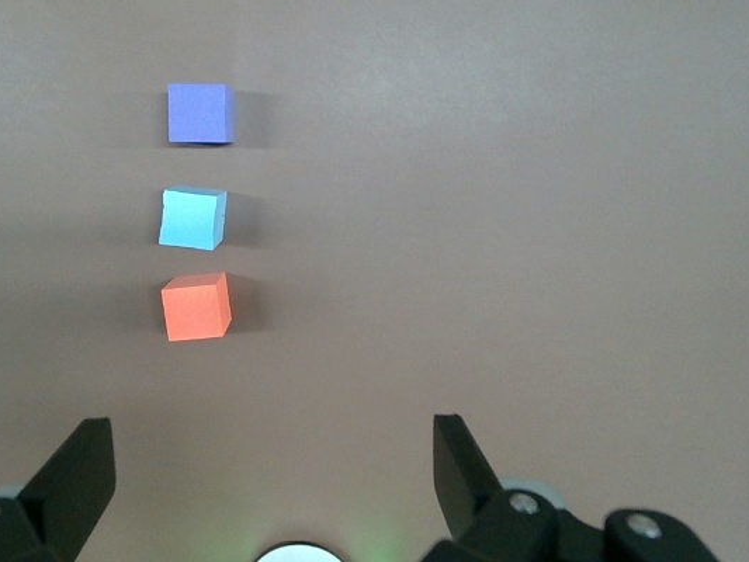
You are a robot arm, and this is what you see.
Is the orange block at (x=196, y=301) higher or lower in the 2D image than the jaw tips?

Higher.

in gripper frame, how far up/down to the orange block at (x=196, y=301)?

Down 7.1 centimeters.

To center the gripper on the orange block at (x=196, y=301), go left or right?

Left.

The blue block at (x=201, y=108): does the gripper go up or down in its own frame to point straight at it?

Up.

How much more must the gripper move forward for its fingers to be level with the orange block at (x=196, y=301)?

42.5 centimeters.

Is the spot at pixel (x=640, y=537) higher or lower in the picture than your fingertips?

Lower.

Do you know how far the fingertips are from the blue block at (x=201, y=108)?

44.4 centimeters.

